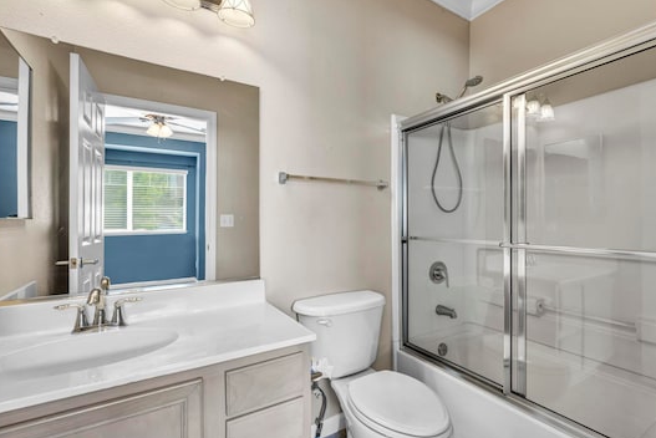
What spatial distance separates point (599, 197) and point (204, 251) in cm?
193

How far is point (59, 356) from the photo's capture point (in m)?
1.10

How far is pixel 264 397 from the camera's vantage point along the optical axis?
1.07 meters

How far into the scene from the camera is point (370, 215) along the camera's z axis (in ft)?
6.27

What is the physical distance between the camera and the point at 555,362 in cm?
153

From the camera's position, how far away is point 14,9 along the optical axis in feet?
3.87

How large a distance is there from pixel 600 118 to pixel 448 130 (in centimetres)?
73

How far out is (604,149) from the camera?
1.60 meters

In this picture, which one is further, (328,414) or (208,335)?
(328,414)

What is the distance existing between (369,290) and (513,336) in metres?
0.76

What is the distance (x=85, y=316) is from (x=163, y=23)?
3.83 ft

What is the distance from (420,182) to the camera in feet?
6.67

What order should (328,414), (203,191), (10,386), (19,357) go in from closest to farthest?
(10,386) → (19,357) → (203,191) → (328,414)

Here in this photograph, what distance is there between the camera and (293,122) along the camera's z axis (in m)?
1.68

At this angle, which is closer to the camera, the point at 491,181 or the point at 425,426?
the point at 425,426

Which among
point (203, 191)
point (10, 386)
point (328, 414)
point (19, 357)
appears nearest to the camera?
point (10, 386)

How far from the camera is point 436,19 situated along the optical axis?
85.4 inches

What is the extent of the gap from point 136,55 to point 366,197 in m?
1.23

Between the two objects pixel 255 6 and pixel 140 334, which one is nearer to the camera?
pixel 140 334

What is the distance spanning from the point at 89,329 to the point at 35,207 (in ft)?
1.48

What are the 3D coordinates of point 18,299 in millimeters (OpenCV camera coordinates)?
(-1027, 269, 1163)

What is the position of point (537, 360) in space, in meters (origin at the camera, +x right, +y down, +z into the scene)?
(0.98, 0.66, 1.49)

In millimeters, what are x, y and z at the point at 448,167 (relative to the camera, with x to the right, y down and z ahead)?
(746, -315, 2002)
